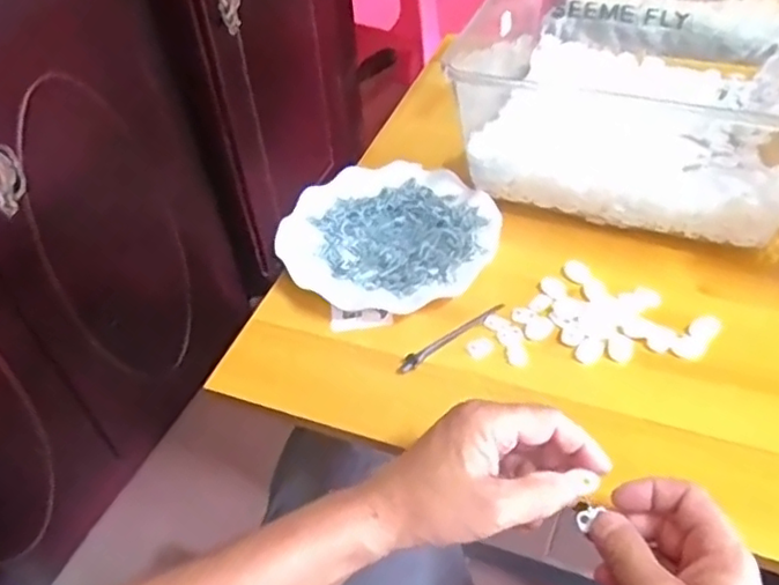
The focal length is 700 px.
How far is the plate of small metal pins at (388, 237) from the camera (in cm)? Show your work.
Edges: (274, 237), (499, 237)
True span across the line of sight ~ 20.2 cm
Span in the image = 499 - 274 = 225 px
Depth = focal length * true span / span in the image = 700 * 20.2 / 225 = 62.8 cm
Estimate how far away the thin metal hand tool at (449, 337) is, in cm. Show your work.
Edges: (396, 373), (499, 304)
True span across the line of sight ~ 9.6 cm
Span in the image = sqrt((499 - 396)**2 + (373 - 304)**2) = 124 px
Depth = focal length * true span / span in the image = 700 * 9.6 / 124 = 54.2 cm
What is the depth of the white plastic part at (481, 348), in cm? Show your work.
Edges: (468, 354), (493, 341)
True span across the line of sight ~ 2.1 cm
Span in the image = sqrt((493 - 468)**2 + (354 - 341)**2) = 28 px
Depth = focal length * true span / span in the image = 700 * 2.1 / 28 = 52.5 cm
